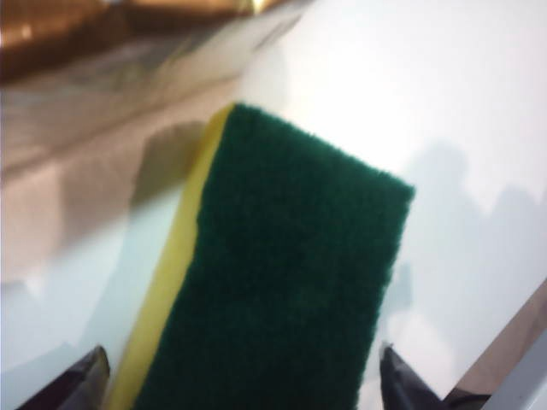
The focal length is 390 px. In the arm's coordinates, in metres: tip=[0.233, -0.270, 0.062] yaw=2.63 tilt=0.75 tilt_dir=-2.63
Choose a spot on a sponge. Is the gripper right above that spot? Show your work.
Sponge: pixel (268, 329)
Going straight down, the gripper lands at: (230, 352)
Gap right in the image ≈ 0.011 m
Gap up in the image ≈ 0.005 m
Image right, in the arm's axes = (cos(yaw), sin(yaw)) = (cos(2.63), sin(2.63)) = (-0.872, 0.490)
Image up, in the arm's axes = (-sin(yaw), cos(yaw)) = (-0.490, -0.872)
Move = gap right × image right + gap up × image up = 0.011 × (-0.872, 0.490) + 0.005 × (-0.490, -0.872) = (-0.012, 0.001) m
Goal = tip + move = (0.233, -0.270) + (-0.012, 0.001) = (0.221, -0.269) m
Distance to move = √((-0.012)² + 0.001²) = 0.012 m
Lined up (within 0.02 m)? 0.012 < 0.02, so yes
